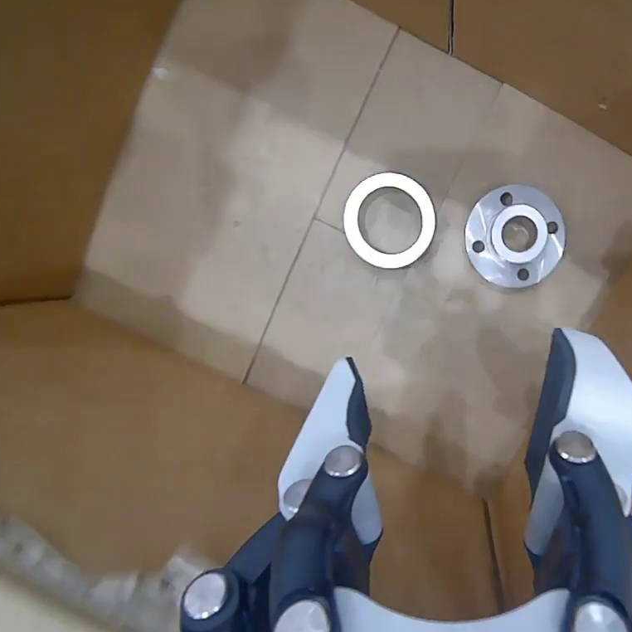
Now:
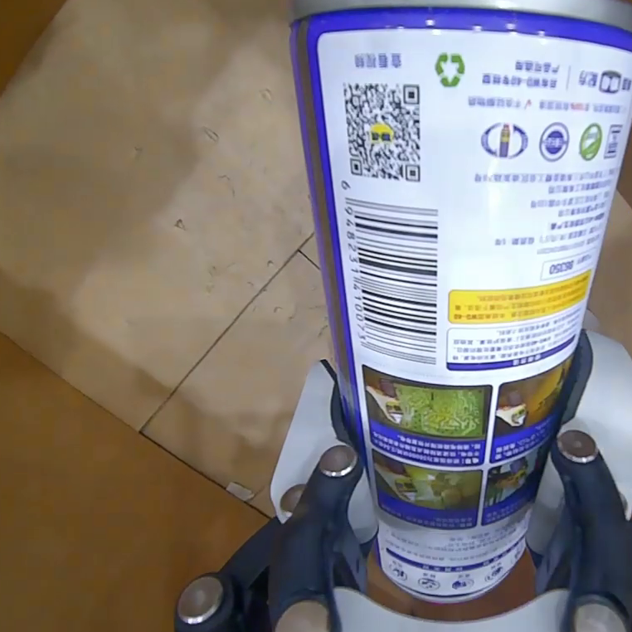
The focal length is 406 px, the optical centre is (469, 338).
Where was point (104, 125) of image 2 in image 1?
[177, 175]
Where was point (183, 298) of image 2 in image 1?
[250, 274]
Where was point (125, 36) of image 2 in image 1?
[176, 116]
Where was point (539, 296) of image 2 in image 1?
moved
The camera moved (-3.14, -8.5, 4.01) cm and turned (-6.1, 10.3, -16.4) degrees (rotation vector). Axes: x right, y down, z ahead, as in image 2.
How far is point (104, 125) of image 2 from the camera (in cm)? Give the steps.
Same point in image 1: (177, 175)
Lens distortion: too large to triangulate
Depth by eye ~ 14.0 cm
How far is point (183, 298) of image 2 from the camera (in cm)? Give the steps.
Same point in image 1: (250, 274)
Lens distortion: small
Without the rotation = (250, 274) rotated by (6.1, -10.3, 16.4) degrees = (175, 137)
Shift in y = 137 - 298 = -161 px
Pixels from centre = 137 - 338 = -201 px
Depth = (focal length * move down - pixels from centre * move ahead) / shift = (406 * (-8.5) - (-201) * 4.01) / (-161) = (-3451 - (-806.01)) / (-161) = -2644.99 / (-161) = 16.4 cm
